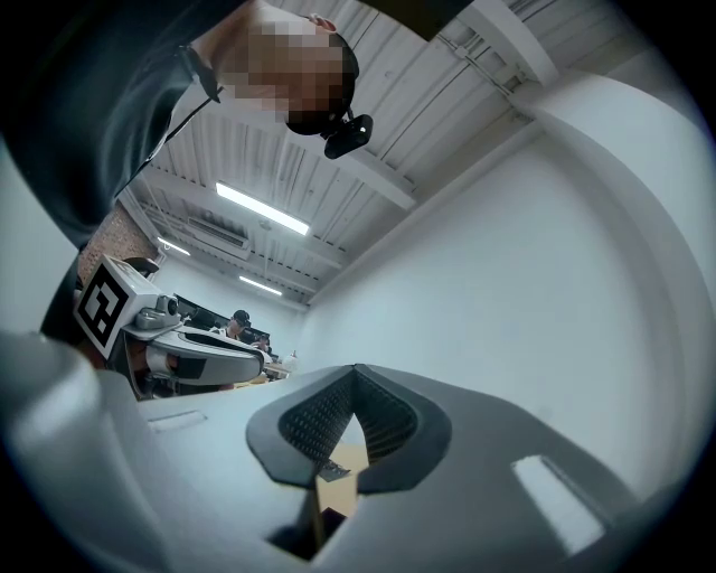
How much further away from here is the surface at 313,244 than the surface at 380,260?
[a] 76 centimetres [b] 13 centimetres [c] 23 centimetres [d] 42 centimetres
a
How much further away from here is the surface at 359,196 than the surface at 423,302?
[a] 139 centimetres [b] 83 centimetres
b
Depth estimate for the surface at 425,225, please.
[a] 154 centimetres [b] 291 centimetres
a
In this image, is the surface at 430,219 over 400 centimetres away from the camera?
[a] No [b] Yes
a
